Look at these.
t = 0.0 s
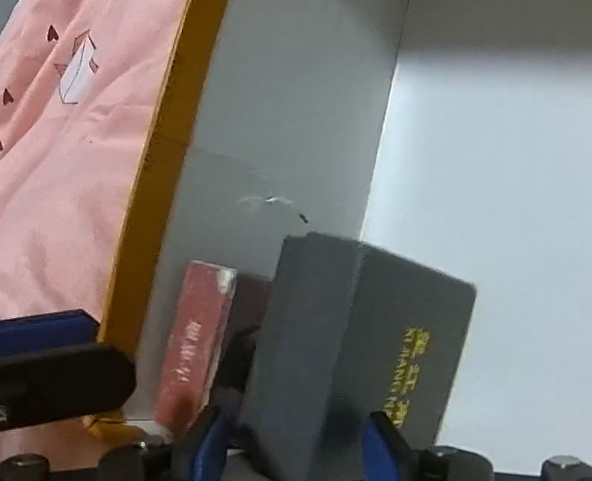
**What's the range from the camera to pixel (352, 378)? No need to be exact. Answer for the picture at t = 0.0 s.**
The depth is 0.15 m.

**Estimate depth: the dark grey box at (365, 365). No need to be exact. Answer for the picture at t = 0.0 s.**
About 0.16 m from the camera.

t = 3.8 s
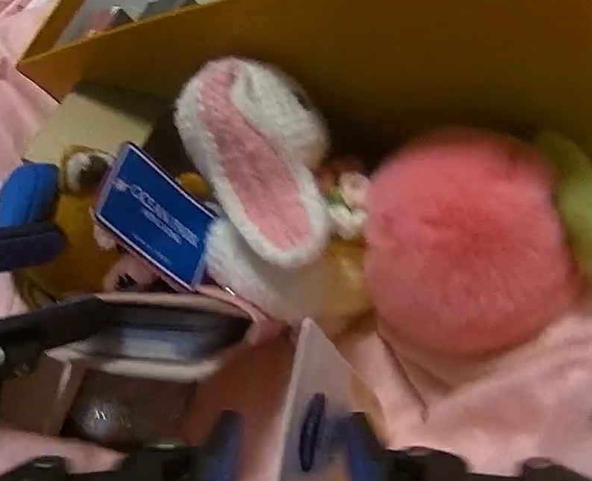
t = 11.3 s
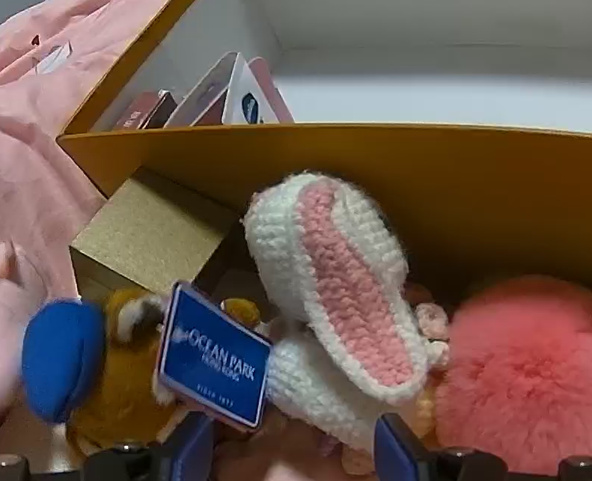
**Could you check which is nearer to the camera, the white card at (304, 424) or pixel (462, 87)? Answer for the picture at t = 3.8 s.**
Going with the white card at (304, 424).

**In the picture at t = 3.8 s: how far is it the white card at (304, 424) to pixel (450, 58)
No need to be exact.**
Looks like 0.14 m.

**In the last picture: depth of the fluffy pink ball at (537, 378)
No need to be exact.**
0.18 m or so.

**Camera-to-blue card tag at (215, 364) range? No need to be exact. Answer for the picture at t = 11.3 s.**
That's 0.19 m.

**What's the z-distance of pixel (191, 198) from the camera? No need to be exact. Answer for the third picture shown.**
Roughly 0.26 m from the viewpoint.

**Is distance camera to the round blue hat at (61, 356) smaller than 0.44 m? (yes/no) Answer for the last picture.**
Yes.

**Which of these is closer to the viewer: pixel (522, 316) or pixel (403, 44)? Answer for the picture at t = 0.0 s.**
Pixel (522, 316) is in front.

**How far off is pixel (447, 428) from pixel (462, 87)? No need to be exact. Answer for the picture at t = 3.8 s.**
Around 0.13 m.

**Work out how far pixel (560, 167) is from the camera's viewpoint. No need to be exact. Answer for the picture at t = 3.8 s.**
Depth: 0.19 m.

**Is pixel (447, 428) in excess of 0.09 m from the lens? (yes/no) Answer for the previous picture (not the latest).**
Yes.

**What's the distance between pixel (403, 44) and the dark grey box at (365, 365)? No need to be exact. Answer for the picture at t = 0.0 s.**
The distance is about 0.17 m.

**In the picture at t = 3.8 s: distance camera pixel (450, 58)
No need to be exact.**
It's 0.19 m away.

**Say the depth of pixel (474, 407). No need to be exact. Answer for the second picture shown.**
0.19 m.

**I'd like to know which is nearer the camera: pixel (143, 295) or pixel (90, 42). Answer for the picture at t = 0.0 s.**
Pixel (143, 295) is closer.

